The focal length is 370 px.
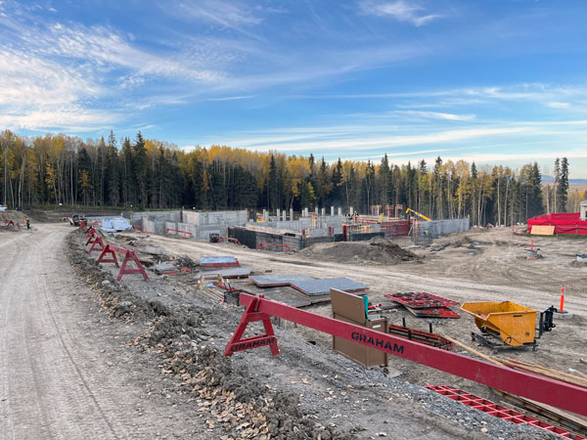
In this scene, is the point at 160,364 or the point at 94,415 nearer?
the point at 94,415

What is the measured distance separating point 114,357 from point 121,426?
203cm

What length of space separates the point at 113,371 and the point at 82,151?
206 feet

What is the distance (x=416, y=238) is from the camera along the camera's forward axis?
33.4 meters

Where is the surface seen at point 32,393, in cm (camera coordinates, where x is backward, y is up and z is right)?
(-467, -220, -331)

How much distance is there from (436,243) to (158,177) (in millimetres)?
46841

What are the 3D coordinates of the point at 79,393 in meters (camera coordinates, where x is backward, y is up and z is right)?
(-4.64, -2.19, -2.70)

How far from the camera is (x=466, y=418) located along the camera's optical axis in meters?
4.27

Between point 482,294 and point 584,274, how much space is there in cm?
803

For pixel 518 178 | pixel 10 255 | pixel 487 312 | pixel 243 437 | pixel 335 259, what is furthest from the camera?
pixel 518 178

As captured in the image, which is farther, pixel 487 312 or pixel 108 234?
pixel 108 234

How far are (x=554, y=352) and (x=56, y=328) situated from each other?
35.9 ft

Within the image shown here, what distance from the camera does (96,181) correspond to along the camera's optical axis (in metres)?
60.4

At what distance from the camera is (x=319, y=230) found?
2920 cm

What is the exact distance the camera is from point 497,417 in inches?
187

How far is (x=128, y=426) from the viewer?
12.9 ft

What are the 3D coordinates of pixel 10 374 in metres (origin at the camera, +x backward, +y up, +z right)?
(-5.21, -2.18, -4.01)

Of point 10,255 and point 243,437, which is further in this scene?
point 10,255

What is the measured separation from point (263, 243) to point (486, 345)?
21.8 metres

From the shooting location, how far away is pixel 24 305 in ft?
28.6

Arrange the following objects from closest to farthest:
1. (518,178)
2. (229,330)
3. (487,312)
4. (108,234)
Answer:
(229,330) < (487,312) < (108,234) < (518,178)

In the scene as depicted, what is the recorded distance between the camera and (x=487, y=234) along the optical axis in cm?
3666

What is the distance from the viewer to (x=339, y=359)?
605cm
